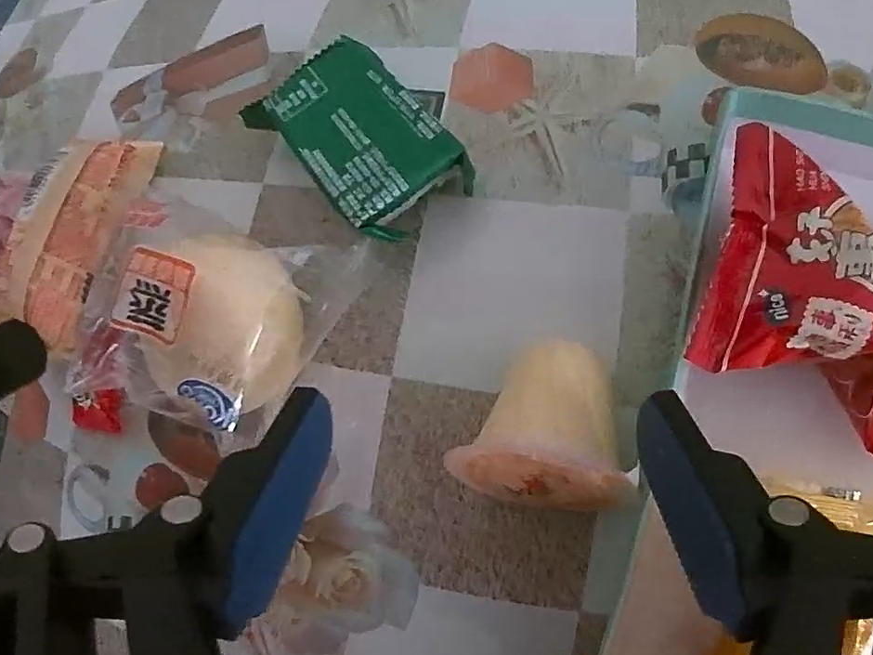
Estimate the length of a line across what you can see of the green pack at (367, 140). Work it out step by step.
Real span ≈ 4.0 cm
Endpoints: (319, 187), (413, 97)
Span in the image = √((413 - 319)² + (187 - 97)²) = 130 px
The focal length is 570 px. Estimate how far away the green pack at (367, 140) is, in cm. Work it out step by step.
Depth = focal length · real span / span in the image = 570 · 4.0 / 130 = 17.5 cm
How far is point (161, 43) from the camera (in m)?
0.25
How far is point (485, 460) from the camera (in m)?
0.13
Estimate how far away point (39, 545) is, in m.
0.06
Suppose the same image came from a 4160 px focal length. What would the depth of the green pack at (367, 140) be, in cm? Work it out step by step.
Depth = focal length · real span / span in the image = 4160 · 4.0 / 130 = 128.0 cm
